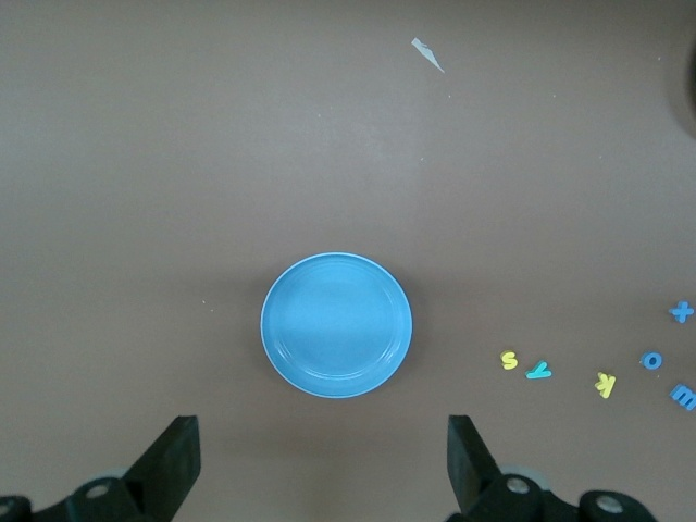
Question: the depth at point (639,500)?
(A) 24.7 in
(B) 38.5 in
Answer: A

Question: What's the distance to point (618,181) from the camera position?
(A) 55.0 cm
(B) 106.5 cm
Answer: A

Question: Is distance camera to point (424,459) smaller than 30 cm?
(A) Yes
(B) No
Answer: B

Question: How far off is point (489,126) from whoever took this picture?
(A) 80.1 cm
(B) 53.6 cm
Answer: B

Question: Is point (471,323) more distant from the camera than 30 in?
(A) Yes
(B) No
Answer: B

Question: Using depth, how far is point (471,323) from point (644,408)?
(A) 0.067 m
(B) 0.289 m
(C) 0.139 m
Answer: B

